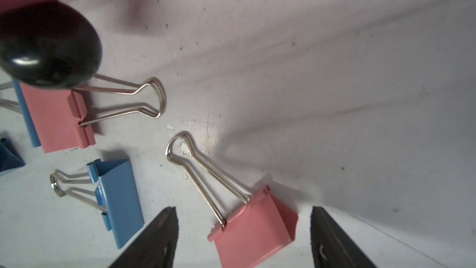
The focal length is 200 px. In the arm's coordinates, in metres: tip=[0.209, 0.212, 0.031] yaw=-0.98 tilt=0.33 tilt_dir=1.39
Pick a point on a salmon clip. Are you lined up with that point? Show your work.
Salmon clip: at (252, 230)
Spot straight below the gripper: (249, 205)
Offset right in the picture ~ 0.002 m
Offset up in the picture ~ -0.011 m
Picture right, in the arm's axes = (cos(yaw), sin(yaw)) = (cos(-0.98), sin(-0.98)) = (0.557, -0.830)
Picture up, in the arm's axes = (-sin(yaw), cos(yaw)) = (0.830, 0.557)
Move = offset right * picture right + offset up * picture up = 0.002 * (0.557, -0.830) + (-0.011) * (0.830, 0.557) = (-0.008, -0.008) m
Target = tip + move = (0.209, 0.212) + (-0.008, -0.008) = (0.201, 0.204) m
Distance to move = sqrt((-0.008)**2 + (-0.008)**2) = 0.011 m
Lined up (within 0.02 m)? 0.011 < 0.02, so yes
